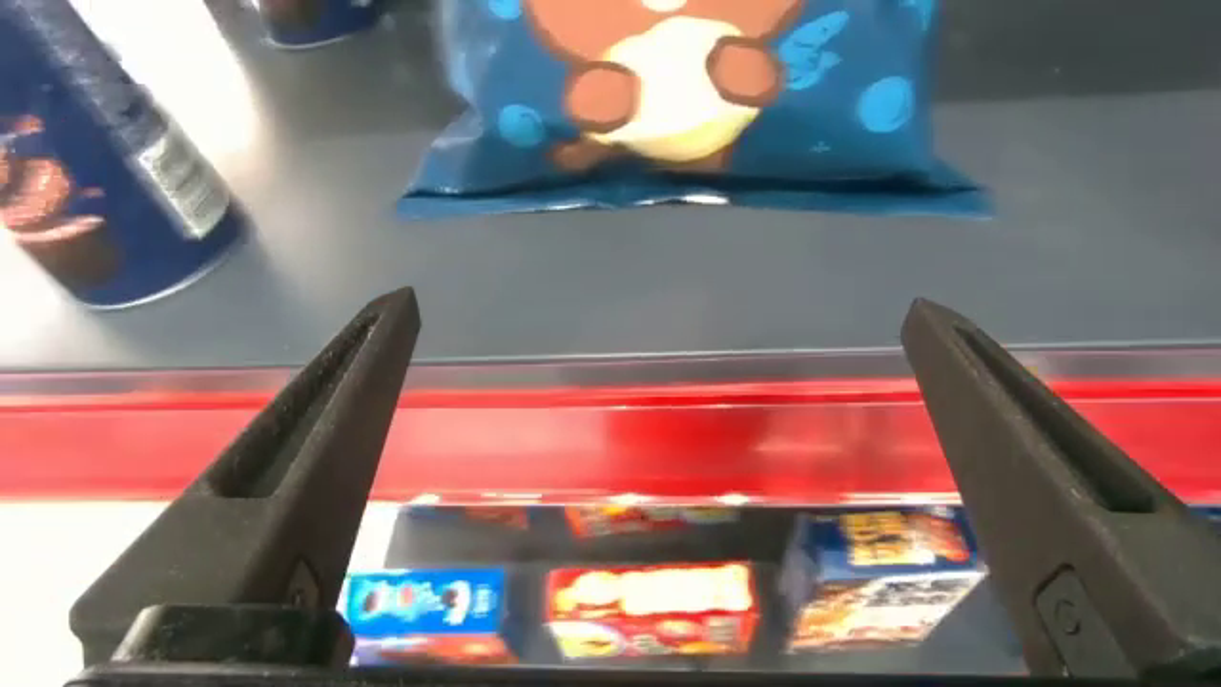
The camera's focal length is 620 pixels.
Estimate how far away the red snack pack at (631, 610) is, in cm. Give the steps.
Physical size ~ 15.8 cm
Opposite edges: (546, 613), (756, 607)
Apparent size = sqrt((756 - 546)**2 + (613 - 607)**2) = 210 px
Depth = focal length * physical size / apparent size = 620 * 15.8 / 210 = 46.6 cm
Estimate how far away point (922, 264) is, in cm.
20.5
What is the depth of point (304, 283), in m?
0.221
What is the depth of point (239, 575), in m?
0.067
